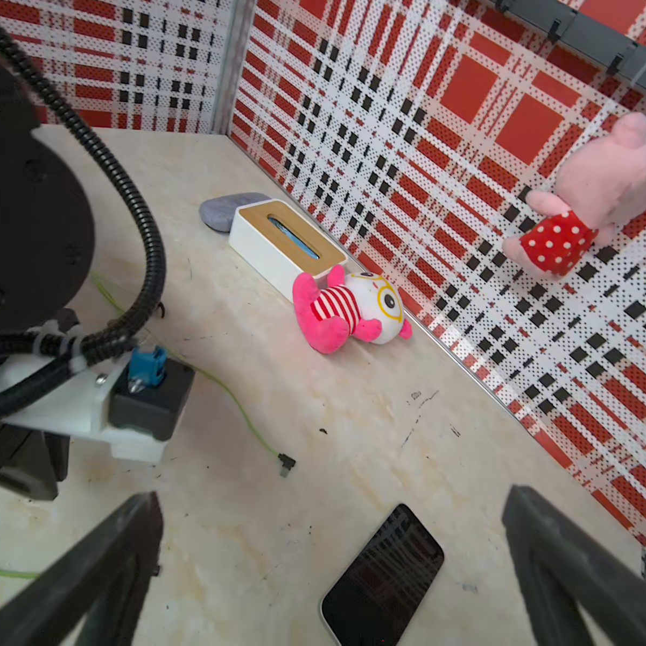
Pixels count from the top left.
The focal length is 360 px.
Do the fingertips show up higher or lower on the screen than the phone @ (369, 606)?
Higher.
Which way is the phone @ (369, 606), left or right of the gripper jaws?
Right.
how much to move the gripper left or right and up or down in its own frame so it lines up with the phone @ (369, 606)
3.7 cm to the right; 29.1 cm down.
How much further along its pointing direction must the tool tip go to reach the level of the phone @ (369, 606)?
12.9 cm.
